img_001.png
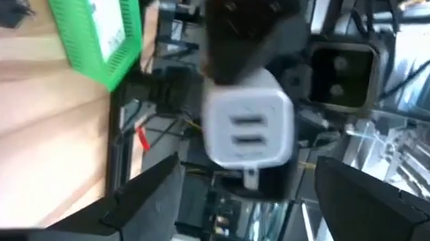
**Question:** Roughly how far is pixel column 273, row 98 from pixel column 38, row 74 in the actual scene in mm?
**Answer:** 318

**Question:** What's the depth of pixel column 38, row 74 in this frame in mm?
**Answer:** 329

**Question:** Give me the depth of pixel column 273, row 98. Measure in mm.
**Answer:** 105

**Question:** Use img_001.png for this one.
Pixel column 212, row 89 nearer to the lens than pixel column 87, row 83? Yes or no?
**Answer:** Yes

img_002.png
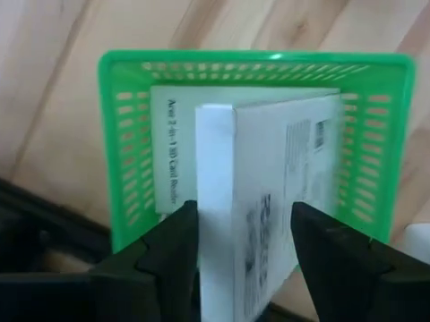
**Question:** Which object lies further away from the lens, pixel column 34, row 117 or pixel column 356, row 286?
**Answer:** pixel column 34, row 117

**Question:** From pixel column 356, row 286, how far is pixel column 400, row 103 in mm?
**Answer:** 114

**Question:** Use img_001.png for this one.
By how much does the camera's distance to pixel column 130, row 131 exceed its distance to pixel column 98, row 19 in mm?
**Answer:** 209

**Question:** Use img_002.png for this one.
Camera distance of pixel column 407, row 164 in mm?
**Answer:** 208

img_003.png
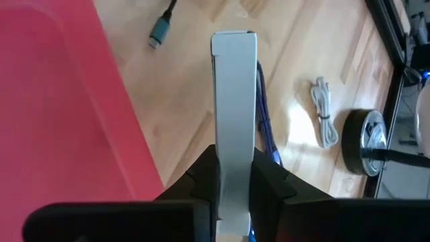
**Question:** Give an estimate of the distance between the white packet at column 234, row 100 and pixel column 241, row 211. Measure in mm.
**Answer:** 47

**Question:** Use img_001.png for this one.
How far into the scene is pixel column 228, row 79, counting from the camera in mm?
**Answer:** 110

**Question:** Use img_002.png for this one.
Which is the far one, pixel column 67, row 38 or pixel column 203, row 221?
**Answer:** pixel column 67, row 38

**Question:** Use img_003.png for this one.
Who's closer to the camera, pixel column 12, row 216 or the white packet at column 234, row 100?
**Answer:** white packet at column 234, row 100

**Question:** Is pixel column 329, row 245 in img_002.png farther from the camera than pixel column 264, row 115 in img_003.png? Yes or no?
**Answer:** No

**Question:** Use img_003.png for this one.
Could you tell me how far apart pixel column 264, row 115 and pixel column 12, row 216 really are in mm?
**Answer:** 231

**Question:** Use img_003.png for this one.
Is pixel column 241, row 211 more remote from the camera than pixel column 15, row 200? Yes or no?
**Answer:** No

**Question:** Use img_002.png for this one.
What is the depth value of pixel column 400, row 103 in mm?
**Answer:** 143

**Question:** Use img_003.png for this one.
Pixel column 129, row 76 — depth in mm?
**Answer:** 180

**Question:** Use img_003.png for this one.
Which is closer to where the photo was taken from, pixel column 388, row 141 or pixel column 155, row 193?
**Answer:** pixel column 155, row 193

